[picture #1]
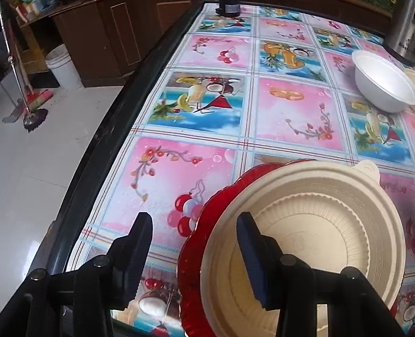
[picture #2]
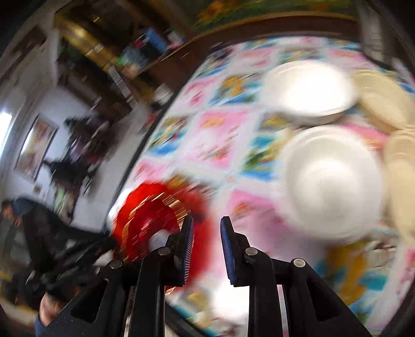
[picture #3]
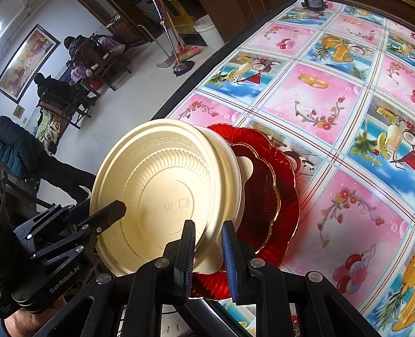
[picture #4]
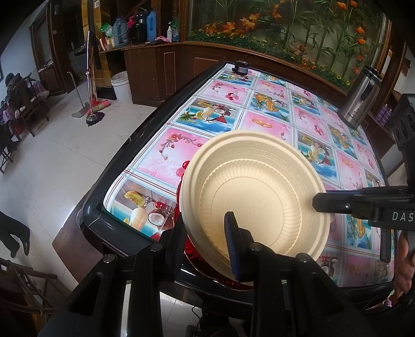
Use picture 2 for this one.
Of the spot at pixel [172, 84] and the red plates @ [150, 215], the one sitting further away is the spot at pixel [172, 84].
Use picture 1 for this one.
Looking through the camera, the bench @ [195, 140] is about 27.1 cm away.
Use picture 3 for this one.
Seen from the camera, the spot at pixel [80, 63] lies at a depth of 213.5 cm.
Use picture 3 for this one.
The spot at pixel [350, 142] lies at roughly 19.3 cm from the camera.
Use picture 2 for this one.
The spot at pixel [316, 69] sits 17.3 cm from the camera.
